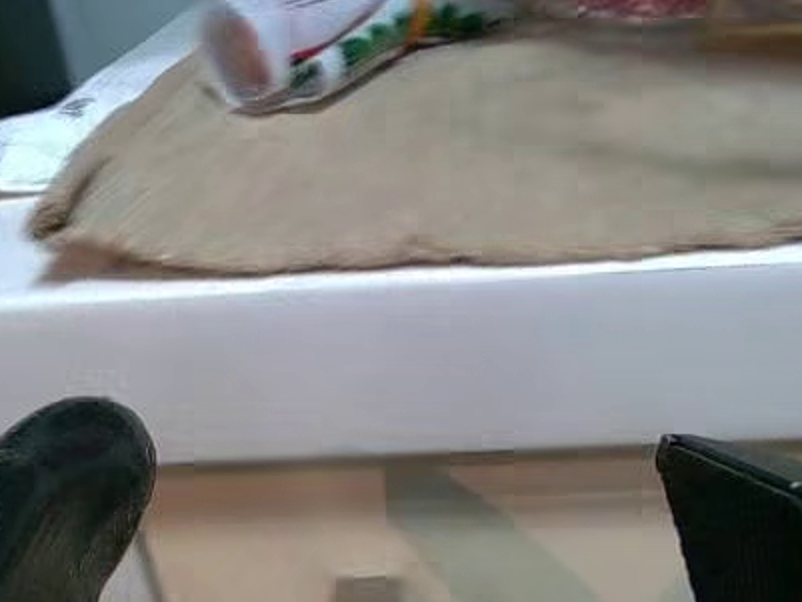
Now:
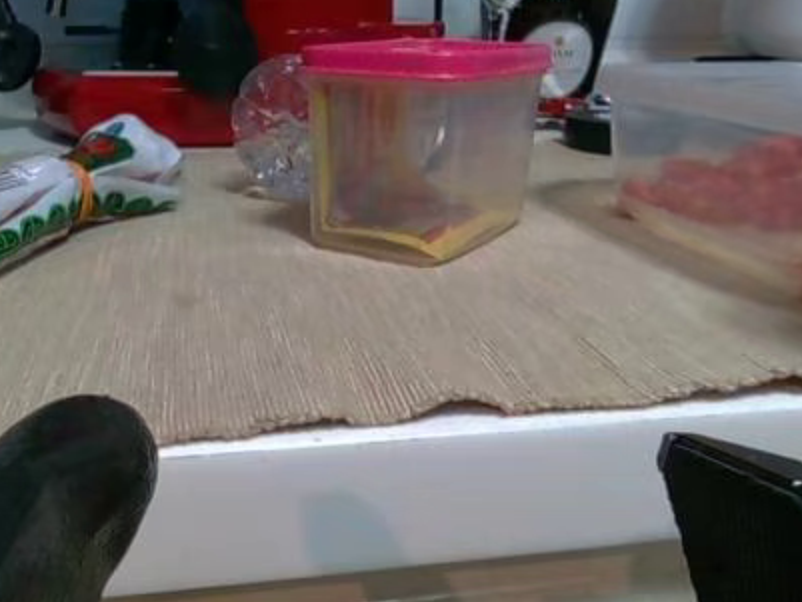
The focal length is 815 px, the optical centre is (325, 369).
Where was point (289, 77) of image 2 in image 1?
out of view
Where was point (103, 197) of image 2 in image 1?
[438, 9]
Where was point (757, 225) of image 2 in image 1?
out of view
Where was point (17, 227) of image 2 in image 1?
[364, 35]
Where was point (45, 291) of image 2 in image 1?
[406, 104]
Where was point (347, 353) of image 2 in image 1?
out of view
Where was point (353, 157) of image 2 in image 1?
out of view
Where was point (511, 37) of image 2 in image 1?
out of view
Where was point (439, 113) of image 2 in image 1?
out of view
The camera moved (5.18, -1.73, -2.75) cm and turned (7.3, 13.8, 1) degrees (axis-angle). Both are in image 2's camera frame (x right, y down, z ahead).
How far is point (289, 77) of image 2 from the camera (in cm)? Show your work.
Match in image 1: out of view, so can't triangulate
Depth by eye ~ 31.9 cm
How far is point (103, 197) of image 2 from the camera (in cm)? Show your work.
Match in image 1: (438, 9)
Lens distortion: small
Without the rotation = (438, 9) rotated by (-7.3, -13.8, -1) degrees = (235, 128)
Parallax in x = 235 - 103 = 132 px
Pixels from centre = 235 - 325 = -90 px
Depth = (focal length * move right - pixels from centre * move ahead) / parallax = (815 * 5.18 - (-90) * (-2.75)) / 132 = (4221.7 - 247.5) / 132 = 3974.2 / 132 = 30.1 cm
